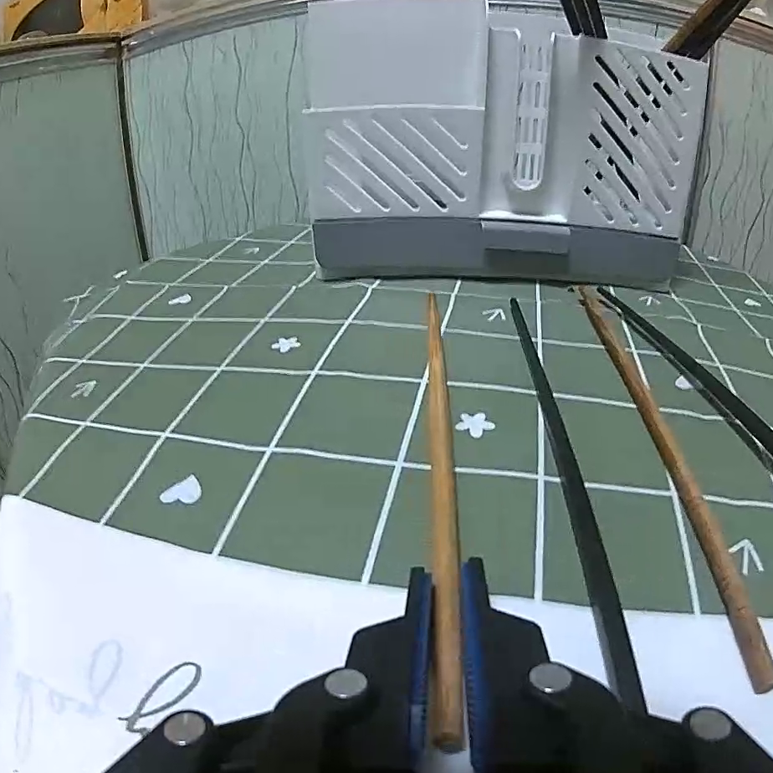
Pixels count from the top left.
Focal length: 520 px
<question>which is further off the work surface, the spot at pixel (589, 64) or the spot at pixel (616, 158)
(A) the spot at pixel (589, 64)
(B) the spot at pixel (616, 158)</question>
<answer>(A) the spot at pixel (589, 64)</answer>
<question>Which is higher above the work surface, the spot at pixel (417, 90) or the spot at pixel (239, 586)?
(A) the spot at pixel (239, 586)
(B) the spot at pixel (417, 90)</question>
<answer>(B) the spot at pixel (417, 90)</answer>
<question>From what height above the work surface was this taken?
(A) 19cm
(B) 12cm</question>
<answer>(B) 12cm</answer>
